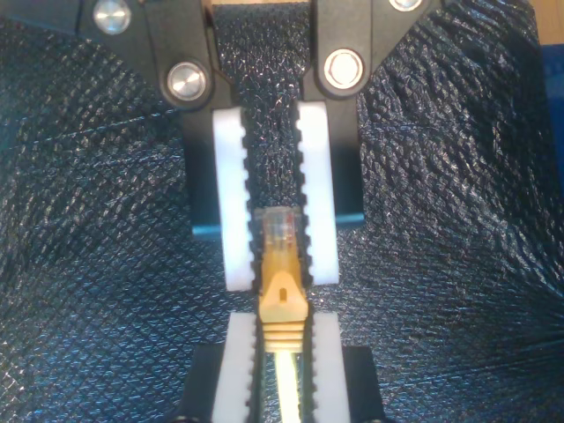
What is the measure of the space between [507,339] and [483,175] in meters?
0.139

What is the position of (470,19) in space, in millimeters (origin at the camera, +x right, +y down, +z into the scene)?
(165, -172, 492)

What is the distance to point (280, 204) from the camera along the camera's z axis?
17.84 inches

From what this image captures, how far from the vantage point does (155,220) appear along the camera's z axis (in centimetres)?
44.7

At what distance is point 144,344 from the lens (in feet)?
1.410

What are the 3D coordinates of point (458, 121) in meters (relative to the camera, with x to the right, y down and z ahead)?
(0.150, -0.078, 0.475)

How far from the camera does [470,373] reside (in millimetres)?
438

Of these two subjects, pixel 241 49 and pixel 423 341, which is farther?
pixel 241 49

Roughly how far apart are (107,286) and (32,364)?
81mm

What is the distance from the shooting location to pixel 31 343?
42.6 cm

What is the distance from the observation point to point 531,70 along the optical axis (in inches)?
19.41

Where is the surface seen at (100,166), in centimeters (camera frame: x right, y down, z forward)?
(-15.6, -3.5, 45.0)

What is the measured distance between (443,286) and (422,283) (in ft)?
0.059

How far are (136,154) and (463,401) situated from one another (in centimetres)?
33.5

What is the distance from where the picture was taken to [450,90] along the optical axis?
1.570 ft

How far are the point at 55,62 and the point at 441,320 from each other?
1.275 ft

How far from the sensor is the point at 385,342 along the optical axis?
440 mm

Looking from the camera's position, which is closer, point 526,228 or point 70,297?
point 70,297

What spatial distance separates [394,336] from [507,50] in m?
0.277

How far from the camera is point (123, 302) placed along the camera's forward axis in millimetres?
434
